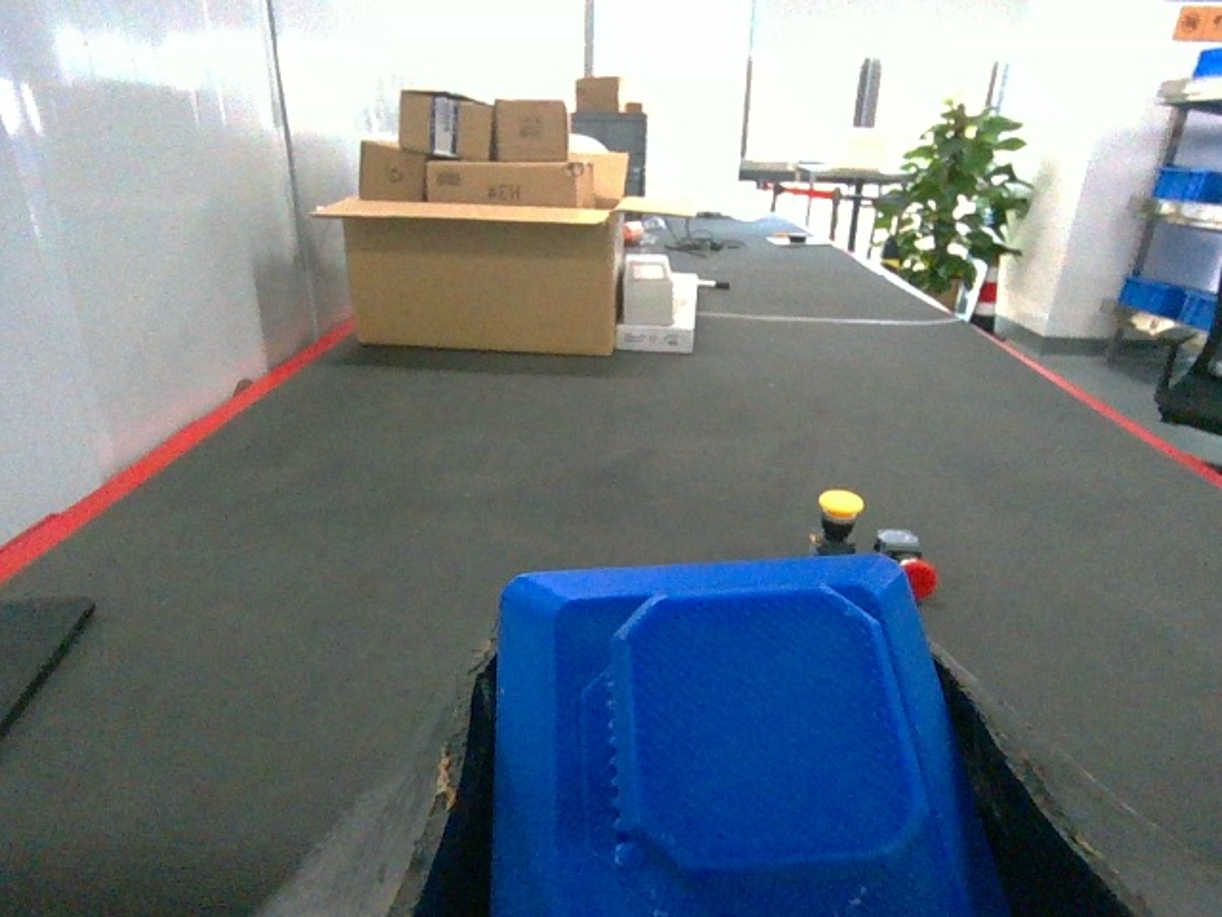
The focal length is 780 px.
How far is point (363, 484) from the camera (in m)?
0.877
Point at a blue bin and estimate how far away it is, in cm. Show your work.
Pixel: (724, 736)
Opposite edges: (495, 734), (953, 734)
Apparent size = 953 - 495 = 458 px
Actual size ≈ 4.6 cm
Depth = focal length × actual size / apparent size = 780 × 4.6 / 458 = 7.8 cm
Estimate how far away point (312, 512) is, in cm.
81.2
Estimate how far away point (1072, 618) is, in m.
0.668
